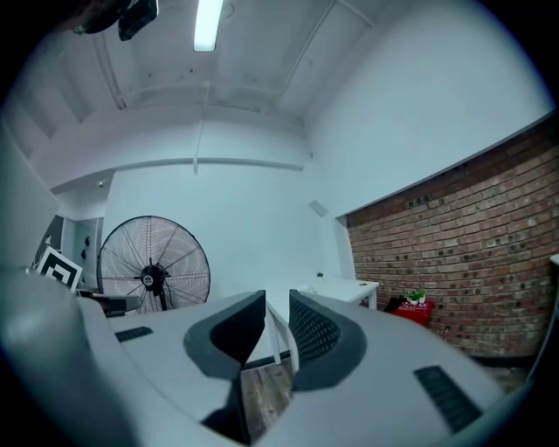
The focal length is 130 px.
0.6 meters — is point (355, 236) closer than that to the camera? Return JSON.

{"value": false}

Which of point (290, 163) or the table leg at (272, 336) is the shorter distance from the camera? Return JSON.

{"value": "table leg at (272, 336)"}

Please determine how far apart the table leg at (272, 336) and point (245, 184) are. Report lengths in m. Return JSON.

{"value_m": 1.47}

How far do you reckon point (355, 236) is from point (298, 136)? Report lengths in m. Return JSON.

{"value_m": 1.52}

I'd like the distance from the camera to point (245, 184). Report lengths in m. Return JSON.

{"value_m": 1.29}

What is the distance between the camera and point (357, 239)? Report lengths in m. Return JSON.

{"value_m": 1.28}

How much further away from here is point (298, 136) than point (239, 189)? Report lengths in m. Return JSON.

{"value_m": 0.39}

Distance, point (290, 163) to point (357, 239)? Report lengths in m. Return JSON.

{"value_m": 1.14}

